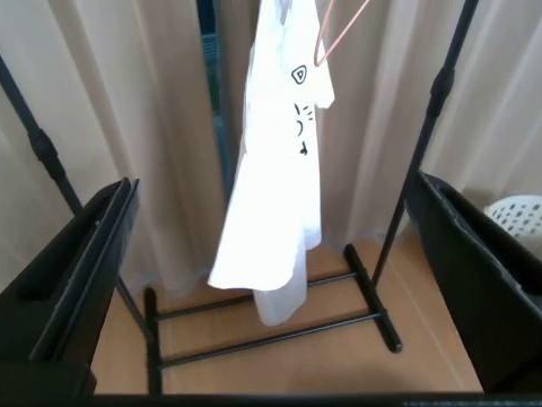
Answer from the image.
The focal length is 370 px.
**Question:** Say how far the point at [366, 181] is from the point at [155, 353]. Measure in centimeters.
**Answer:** 88.8 cm

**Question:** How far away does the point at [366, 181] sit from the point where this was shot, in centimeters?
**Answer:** 119.8 cm

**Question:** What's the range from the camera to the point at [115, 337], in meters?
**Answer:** 1.230 m

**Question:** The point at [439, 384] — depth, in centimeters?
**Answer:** 114.8 cm

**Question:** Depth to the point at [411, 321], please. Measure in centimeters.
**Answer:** 129.2 cm

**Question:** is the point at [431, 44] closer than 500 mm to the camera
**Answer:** no

